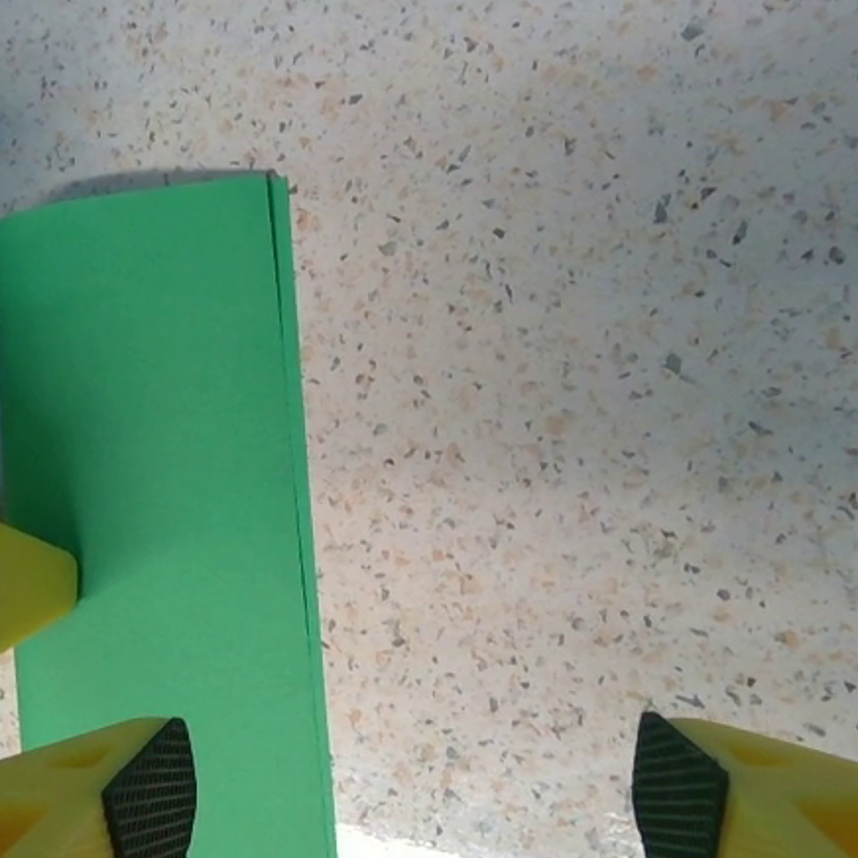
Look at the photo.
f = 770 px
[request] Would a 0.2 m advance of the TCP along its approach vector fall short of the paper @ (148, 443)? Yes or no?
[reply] no
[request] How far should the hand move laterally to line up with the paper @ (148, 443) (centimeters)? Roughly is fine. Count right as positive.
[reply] -7
